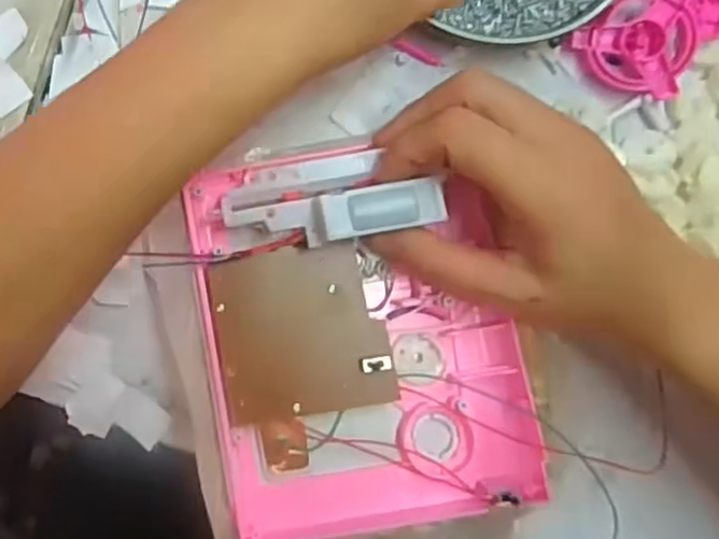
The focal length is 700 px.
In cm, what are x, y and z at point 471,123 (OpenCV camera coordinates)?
(4.1, -5.8, 28.5)

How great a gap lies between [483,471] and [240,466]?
0.343 ft

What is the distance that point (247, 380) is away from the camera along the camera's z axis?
321 millimetres

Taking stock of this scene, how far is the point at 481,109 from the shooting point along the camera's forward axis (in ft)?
0.955

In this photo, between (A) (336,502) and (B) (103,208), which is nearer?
(B) (103,208)

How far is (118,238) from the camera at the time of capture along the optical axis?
0.248 m

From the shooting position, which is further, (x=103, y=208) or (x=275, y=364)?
(x=275, y=364)

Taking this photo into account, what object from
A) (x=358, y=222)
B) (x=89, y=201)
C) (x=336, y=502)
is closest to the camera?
(x=89, y=201)

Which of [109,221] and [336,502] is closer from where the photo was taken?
[109,221]

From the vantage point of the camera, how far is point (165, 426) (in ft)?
1.152

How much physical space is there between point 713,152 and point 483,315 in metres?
0.145

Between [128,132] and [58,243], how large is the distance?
0.153 feet

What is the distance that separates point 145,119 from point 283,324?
12.2 centimetres

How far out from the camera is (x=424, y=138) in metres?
0.286

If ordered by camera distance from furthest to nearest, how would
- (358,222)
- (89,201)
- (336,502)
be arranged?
(336,502)
(358,222)
(89,201)

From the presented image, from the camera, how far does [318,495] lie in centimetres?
33.3

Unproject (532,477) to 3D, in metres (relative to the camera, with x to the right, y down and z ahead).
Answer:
(0.067, 0.084, 0.336)

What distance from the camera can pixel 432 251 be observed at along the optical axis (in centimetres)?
31.3

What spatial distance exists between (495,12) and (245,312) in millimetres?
196

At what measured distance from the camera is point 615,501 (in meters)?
0.408

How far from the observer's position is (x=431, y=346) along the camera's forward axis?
0.343m

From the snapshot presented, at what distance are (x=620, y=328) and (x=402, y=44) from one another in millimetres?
164

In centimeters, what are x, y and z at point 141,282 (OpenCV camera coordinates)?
(-11.1, 0.8, 34.8)
